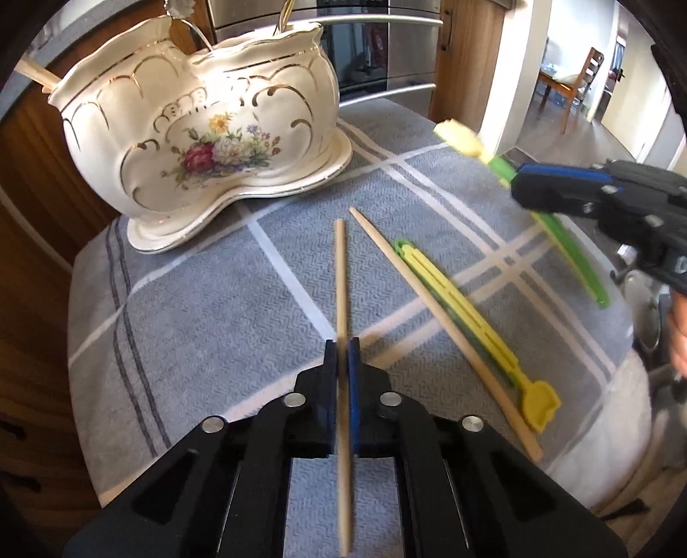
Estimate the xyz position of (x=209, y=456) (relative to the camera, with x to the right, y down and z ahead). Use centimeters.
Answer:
(-3.5, 4.5, 5.2)

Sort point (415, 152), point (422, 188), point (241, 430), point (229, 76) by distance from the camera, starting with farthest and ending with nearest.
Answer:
point (415, 152) > point (422, 188) > point (229, 76) > point (241, 430)

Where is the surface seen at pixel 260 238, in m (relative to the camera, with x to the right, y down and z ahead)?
(-0.055, -0.030, 0.169)

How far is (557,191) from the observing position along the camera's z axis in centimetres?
8.1

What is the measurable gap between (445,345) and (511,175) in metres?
0.092

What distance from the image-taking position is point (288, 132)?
4.87 inches

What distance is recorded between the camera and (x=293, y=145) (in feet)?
0.437

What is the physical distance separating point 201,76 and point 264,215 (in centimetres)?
10.8

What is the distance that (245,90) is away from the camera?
0.097 metres

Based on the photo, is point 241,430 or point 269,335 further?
point 269,335

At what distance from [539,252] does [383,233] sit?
0.387 ft

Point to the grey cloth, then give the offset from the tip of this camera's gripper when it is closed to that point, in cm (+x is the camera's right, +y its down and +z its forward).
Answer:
(180, 300), offset (-10.5, -2.4, 1.8)

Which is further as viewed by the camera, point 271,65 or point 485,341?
point 485,341

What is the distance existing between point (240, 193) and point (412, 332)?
0.136 metres

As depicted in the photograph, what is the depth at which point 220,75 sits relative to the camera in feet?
0.293

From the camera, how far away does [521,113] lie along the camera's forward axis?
0.845 m

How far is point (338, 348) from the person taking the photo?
127 mm

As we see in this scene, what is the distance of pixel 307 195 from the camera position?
187mm
